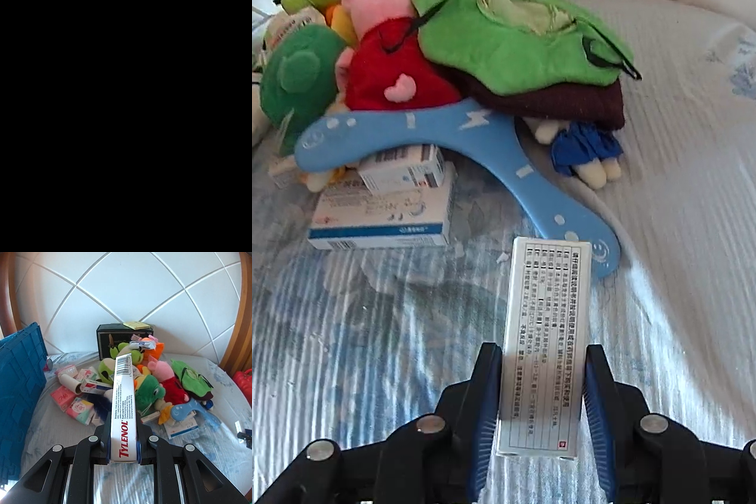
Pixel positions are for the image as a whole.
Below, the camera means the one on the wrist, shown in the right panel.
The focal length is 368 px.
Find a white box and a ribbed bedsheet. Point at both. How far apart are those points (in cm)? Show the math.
White box: pixel (545, 341), depth ~ 11.1 cm
Ribbed bedsheet: pixel (718, 216), depth ~ 29.3 cm
Difference across the image ~ 16.8 cm
Depth difference = 29.3 - 11.1 = 18.2 cm
Straight-line distance = sqrt(difference across the image**2 + depth difference**2) = sqrt(16.8**2 + 18.2**2) = 24.8 cm
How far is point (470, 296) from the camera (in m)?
0.264
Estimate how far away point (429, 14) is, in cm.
26.2
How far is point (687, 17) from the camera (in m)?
0.459
